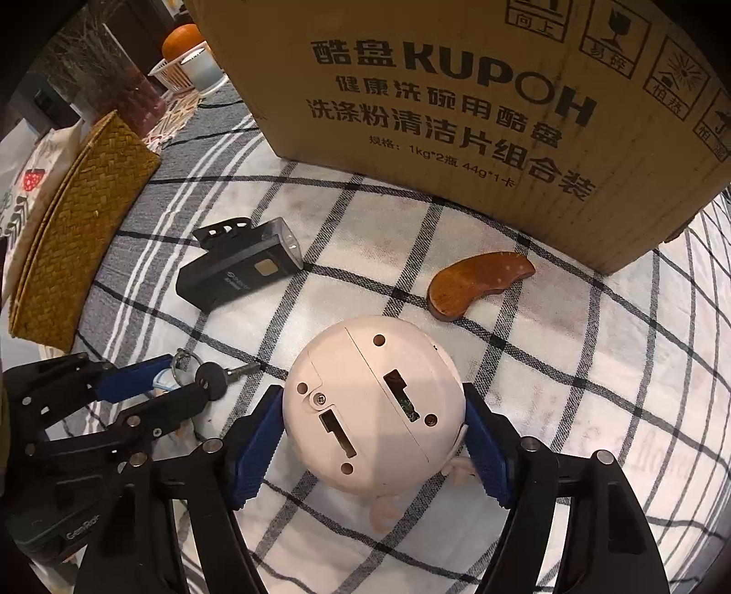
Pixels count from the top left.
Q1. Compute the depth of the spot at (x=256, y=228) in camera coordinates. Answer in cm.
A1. 12.9 centimetres

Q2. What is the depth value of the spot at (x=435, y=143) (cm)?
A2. 10.4 centimetres

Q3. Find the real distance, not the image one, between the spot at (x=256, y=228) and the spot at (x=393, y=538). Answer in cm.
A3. 16.9 centimetres

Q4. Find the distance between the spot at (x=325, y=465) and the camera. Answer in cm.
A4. 8.7 centimetres

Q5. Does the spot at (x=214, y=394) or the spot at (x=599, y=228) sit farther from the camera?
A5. The spot at (x=214, y=394)

